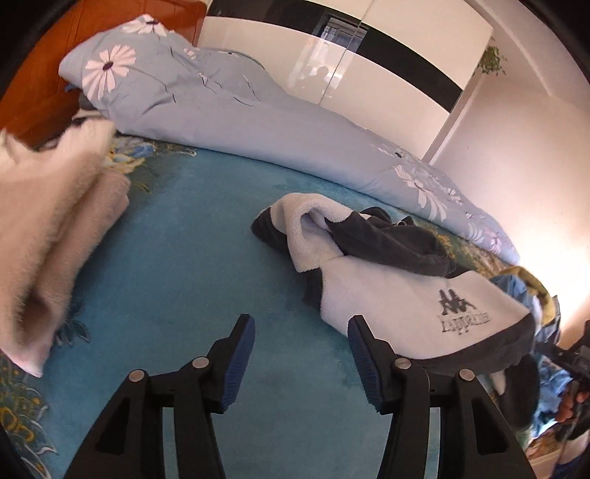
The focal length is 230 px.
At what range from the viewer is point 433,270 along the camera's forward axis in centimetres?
26.6

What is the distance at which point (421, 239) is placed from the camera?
0.966 feet

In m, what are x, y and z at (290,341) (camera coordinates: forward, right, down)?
(0.207, -0.007, 0.077)

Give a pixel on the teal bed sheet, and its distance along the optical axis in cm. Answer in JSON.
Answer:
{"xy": [192, 258], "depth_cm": 23.0}

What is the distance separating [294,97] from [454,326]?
1.34 metres

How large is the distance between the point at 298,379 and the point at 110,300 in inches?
7.50

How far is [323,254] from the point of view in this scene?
0.719ft

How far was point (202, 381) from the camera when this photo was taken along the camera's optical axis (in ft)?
0.23

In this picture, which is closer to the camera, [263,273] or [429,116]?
[263,273]

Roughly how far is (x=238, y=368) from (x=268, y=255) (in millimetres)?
198

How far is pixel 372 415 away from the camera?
6.85 inches

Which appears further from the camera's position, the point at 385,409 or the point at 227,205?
the point at 227,205

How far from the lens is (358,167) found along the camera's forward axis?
48.6 cm

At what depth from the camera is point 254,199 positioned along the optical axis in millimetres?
348

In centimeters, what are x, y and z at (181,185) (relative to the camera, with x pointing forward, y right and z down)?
(30.8, -18.1, -11.5)

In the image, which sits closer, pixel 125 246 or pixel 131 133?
pixel 125 246

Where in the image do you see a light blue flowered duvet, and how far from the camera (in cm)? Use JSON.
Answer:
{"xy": [239, 106], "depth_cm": 51.0}

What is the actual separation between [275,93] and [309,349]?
1162 millimetres

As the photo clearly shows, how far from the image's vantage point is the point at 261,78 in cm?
86.9
